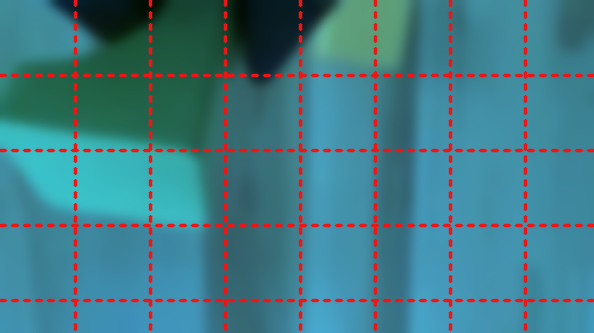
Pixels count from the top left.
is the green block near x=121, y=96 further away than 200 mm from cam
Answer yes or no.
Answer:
No
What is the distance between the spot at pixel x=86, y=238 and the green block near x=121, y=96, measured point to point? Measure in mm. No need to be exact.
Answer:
160 mm
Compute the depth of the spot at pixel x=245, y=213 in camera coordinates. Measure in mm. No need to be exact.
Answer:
220 mm
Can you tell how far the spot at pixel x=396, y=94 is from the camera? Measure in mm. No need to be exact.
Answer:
217 mm
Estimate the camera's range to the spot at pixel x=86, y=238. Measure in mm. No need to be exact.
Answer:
217 mm
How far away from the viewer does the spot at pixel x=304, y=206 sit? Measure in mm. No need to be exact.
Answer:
221 mm
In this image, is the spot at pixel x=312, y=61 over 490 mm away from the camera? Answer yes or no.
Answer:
No
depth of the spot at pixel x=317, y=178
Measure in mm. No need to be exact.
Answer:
220 mm
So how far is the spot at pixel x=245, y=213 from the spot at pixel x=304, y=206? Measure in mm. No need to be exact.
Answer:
25 mm
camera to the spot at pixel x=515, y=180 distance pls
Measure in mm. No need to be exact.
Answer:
226 mm
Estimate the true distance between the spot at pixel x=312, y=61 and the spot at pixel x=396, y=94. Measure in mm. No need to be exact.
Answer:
37 mm
